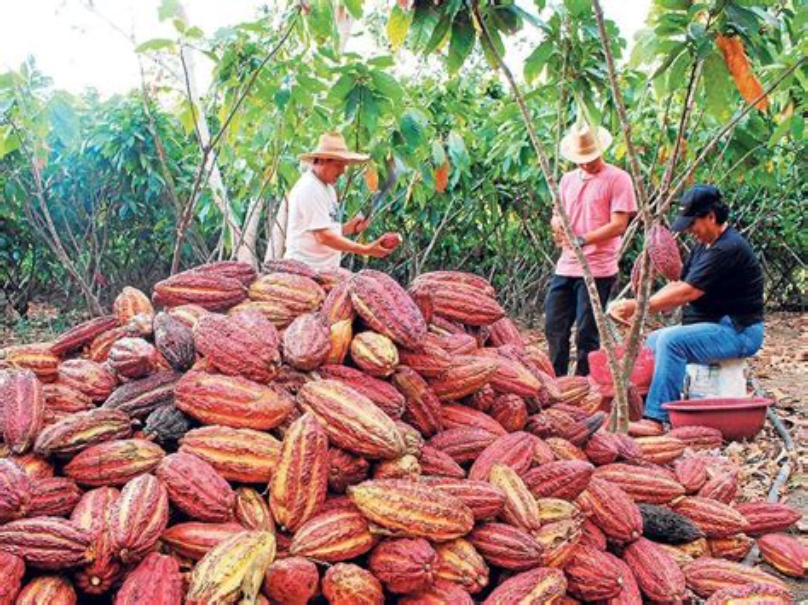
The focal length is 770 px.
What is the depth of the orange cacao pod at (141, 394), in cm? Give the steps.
Edge pixels: (102, 405), (179, 379)
Real span: about 19.5 cm
Apparent span = sqrt((179 - 102)^2 + (405 - 379)^2) = 81 px
Distance from the camera = focal length * real span / apparent span = 770 * 19.5 / 81 = 185.4 cm
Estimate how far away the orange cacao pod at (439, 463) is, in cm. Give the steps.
Edge pixels: (419, 462), (463, 469)
Real span: about 10.7 cm
Apparent span = sqrt((463 - 419)^2 + (469 - 462)^2) = 45 px
Distance from the camera = focal length * real span / apparent span = 770 * 10.7 / 45 = 183.1 cm
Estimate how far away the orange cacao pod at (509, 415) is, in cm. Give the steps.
Edge pixels: (490, 413), (528, 413)
Real span: about 10.4 cm
Apparent span = 528 - 490 = 38 px
Distance from the camera = focal length * real span / apparent span = 770 * 10.4 / 38 = 210.7 cm
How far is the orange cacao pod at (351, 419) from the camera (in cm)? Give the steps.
Edge pixels: (308, 380), (395, 458)
Real span: about 25.8 cm
Apparent span = sqrt((395 - 308)^2 + (458 - 380)^2) = 117 px
Distance from the camera = focal length * real span / apparent span = 770 * 25.8 / 117 = 169.8 cm
